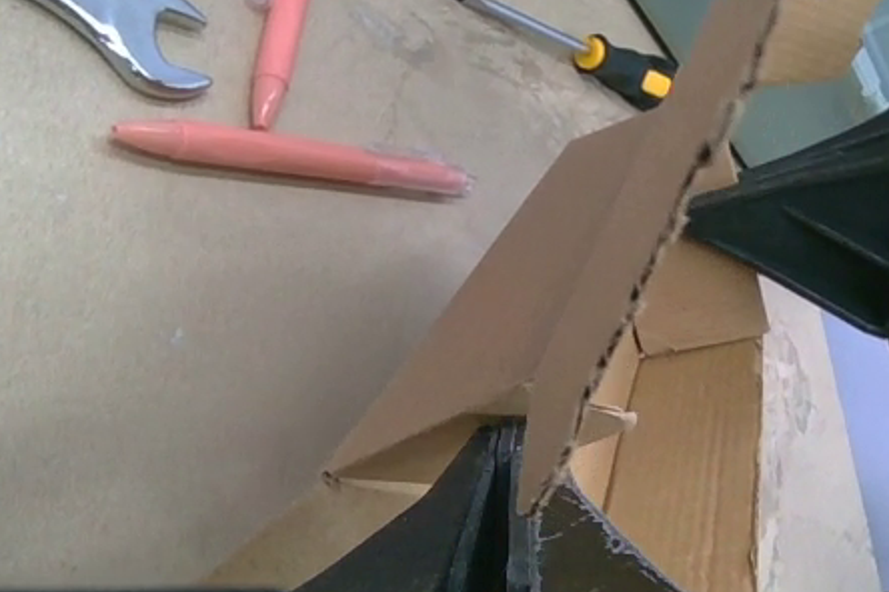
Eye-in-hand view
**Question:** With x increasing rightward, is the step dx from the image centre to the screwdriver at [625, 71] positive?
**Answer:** Yes

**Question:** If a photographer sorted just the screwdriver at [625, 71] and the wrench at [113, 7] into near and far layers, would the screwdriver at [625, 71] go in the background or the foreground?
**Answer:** The background

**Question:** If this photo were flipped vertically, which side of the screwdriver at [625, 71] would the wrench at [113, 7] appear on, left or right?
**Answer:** Left

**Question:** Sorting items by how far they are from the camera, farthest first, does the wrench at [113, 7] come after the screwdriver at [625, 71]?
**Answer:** Yes

